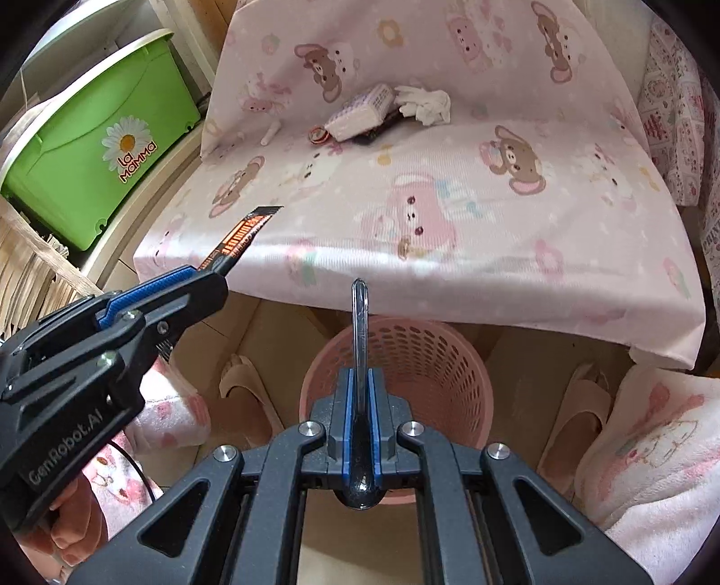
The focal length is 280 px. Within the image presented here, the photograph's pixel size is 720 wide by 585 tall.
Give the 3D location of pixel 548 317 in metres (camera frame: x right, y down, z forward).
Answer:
(0.105, 0.008, 0.129)

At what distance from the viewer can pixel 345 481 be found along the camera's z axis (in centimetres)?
6.5

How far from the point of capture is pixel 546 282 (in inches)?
4.81

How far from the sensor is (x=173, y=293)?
0.093 m

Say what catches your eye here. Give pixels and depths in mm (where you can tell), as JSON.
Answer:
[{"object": "pink cloth", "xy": [450, 216], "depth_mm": 157}, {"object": "black plastic spoon", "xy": [360, 324]}]

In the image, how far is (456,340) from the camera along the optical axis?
13.05 inches

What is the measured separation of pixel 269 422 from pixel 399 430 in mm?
541

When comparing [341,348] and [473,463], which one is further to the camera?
[341,348]

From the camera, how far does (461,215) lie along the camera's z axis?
0.155 m

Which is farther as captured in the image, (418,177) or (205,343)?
(205,343)

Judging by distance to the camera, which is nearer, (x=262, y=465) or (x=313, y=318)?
(x=262, y=465)

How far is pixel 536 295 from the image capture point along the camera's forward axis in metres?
0.125

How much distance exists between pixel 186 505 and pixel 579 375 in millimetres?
608

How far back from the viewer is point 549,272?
123mm

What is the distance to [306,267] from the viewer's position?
0.169 metres

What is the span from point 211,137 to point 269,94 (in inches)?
4.46

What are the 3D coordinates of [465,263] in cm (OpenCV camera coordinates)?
(5.6, -2.1, 13.8)

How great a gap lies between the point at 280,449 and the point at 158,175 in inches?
20.48
